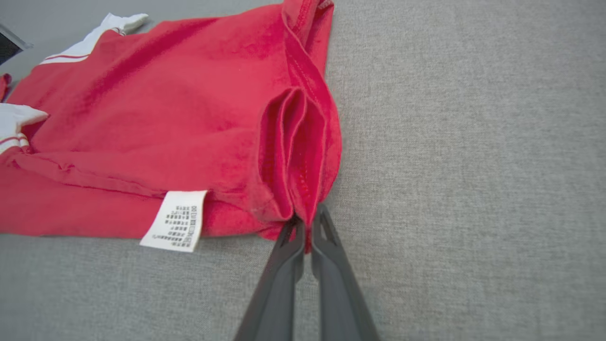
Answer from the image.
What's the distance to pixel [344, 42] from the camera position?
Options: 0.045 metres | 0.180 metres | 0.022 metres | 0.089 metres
0.180 metres
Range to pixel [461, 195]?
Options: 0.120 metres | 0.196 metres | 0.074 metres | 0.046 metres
0.120 metres
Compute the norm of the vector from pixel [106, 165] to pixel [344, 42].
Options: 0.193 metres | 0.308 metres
0.193 metres
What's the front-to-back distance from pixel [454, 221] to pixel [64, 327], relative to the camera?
0.021 metres
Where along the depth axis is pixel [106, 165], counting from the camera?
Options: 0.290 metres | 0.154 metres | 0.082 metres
0.154 metres
